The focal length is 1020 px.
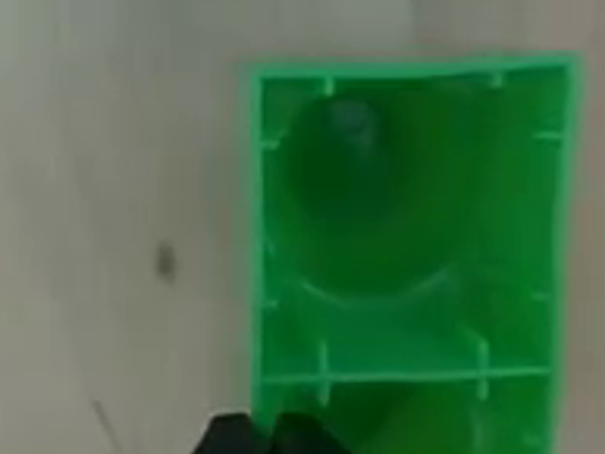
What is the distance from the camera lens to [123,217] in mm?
136

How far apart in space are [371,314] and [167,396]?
0.042m

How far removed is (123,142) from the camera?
134 millimetres

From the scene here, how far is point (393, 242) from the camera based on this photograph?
119mm

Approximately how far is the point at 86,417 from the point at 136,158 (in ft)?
0.126

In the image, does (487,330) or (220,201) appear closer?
(487,330)

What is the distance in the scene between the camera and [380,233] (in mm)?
119

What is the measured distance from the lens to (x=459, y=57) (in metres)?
0.138

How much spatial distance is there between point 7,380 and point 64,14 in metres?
0.051

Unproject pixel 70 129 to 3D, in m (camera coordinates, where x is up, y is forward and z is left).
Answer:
(0.013, 0.132, 0.031)

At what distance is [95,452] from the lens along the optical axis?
0.144 metres

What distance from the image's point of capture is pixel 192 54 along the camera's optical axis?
0.434 ft

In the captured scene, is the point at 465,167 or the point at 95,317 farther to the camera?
the point at 95,317

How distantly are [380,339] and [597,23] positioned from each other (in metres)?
0.056

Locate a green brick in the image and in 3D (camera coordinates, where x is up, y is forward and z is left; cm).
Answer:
(418, 264), at (-0.4, 11.8, -1.3)

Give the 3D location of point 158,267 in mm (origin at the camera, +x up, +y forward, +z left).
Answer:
(-6, 139, 20)

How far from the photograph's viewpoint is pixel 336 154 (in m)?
0.120
